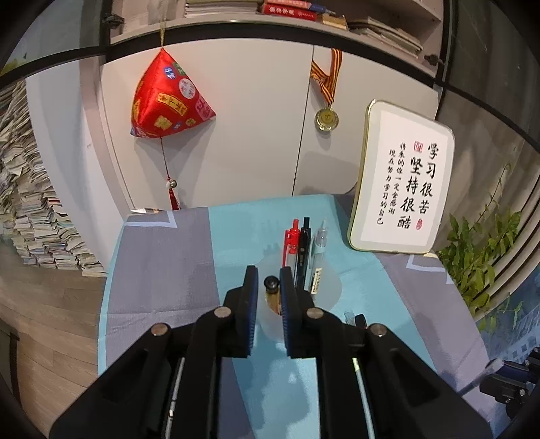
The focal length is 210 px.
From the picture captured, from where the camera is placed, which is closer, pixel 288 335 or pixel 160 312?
pixel 288 335

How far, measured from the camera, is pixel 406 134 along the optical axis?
0.833 feet

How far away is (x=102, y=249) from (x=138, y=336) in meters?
0.591

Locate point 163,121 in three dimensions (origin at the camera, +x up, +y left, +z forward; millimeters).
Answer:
(174, 190, 298)

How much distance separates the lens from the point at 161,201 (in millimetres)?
575

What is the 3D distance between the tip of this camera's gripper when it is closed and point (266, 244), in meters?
0.188

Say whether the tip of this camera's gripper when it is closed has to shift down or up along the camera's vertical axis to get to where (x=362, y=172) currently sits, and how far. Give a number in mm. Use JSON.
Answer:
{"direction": "up", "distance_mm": 107}

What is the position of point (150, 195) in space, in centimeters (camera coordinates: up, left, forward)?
(7.6, 36.6, 55.0)

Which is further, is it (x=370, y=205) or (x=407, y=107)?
(x=407, y=107)

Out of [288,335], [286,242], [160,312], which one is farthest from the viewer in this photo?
[160,312]

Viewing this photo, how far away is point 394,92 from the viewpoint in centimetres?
46.1

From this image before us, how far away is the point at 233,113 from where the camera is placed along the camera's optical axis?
0.450 meters

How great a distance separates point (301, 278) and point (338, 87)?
19.65 inches

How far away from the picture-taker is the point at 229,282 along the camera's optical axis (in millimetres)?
266

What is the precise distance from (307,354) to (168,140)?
540 mm

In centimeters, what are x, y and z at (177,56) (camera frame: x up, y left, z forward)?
(35.9, 20.6, 31.2)

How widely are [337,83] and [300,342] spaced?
1.860 ft

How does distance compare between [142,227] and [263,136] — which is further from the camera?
[263,136]

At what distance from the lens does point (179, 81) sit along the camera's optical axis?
0.299 meters

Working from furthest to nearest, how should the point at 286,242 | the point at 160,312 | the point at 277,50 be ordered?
1. the point at 277,50
2. the point at 160,312
3. the point at 286,242

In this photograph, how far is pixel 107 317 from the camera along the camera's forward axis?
7.61 inches

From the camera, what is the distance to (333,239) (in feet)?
1.104

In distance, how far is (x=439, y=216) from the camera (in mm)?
292

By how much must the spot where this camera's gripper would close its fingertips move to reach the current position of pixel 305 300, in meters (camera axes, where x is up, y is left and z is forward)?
(-0.003, -0.016, -0.038)

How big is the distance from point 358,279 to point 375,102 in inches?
10.57

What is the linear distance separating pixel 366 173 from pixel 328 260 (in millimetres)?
143

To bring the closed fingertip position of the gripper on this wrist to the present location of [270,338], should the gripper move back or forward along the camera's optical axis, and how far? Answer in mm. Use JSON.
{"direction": "forward", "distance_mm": 83}
